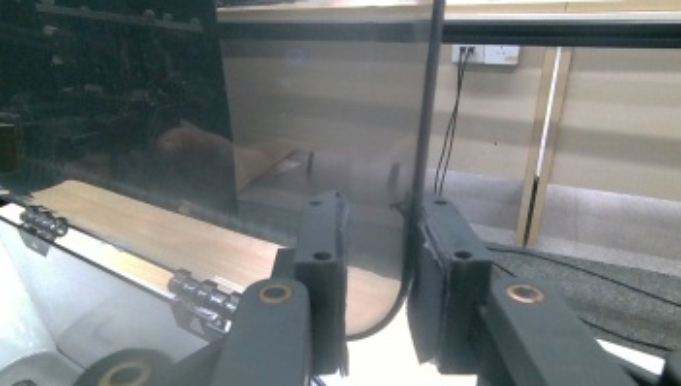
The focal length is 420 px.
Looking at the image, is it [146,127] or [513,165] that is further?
[513,165]

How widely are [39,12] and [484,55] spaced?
111.1 cm

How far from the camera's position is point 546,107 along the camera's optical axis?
113.9 cm

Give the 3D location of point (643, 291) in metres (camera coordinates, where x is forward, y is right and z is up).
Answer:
(1.204, 0.869, -0.285)

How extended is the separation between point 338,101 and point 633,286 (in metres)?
1.447

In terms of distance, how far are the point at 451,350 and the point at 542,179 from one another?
1302mm

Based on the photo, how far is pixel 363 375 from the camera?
0.219 meters

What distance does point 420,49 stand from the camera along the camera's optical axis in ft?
0.287

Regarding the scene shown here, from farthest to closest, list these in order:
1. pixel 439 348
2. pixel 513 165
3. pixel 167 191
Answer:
1. pixel 513 165
2. pixel 167 191
3. pixel 439 348

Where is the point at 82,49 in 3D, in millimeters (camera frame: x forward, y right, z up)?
(169, -104, 58)

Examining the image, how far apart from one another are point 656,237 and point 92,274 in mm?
1647

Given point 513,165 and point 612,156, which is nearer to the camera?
point 612,156

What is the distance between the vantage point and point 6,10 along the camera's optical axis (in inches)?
7.13

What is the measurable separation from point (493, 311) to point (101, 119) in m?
0.171

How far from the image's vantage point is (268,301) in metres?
0.066

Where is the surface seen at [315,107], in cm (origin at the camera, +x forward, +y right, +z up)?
(10.5, -0.6, 2.1)

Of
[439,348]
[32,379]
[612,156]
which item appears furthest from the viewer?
[612,156]

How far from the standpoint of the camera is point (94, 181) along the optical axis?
18.5cm

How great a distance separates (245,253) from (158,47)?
77 mm

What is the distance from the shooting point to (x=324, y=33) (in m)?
0.096

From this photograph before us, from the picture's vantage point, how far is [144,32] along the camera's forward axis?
0.147 m

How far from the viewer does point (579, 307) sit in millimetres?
1172

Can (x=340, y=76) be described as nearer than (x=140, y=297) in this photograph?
Yes
